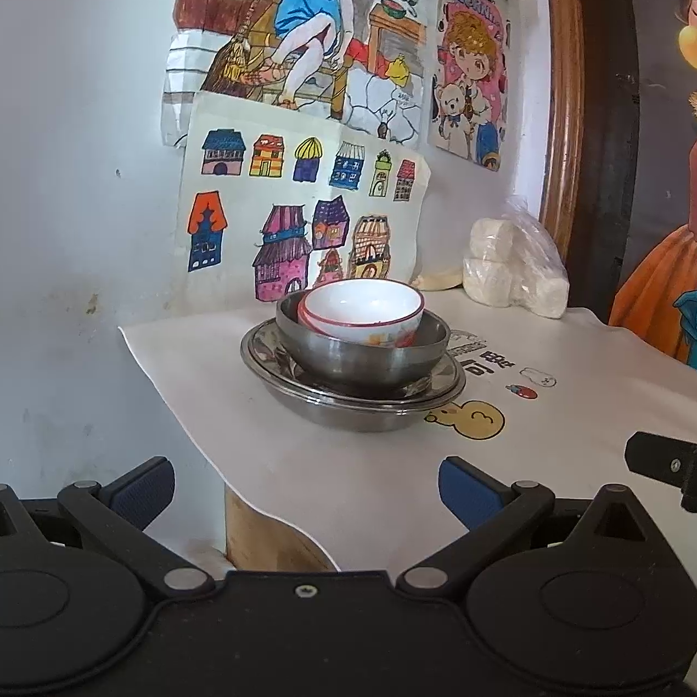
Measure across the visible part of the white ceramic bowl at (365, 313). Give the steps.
Actual size ≈ 8.5 cm
Edge pixels: (299, 304), (420, 317)
Size in pixels = √((420 - 299)² + (317 - 304)²) = 122 px
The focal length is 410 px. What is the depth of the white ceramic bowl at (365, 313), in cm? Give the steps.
Distance = focal length · actual size / size in pixels = 410 · 8.5 / 122 = 28.6 cm
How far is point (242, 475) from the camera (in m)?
0.210
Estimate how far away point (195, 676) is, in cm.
3.9
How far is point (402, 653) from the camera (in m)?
0.043
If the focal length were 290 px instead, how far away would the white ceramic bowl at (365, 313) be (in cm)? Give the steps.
Distance = focal length · actual size / size in pixels = 290 · 8.5 / 122 = 20.2 cm
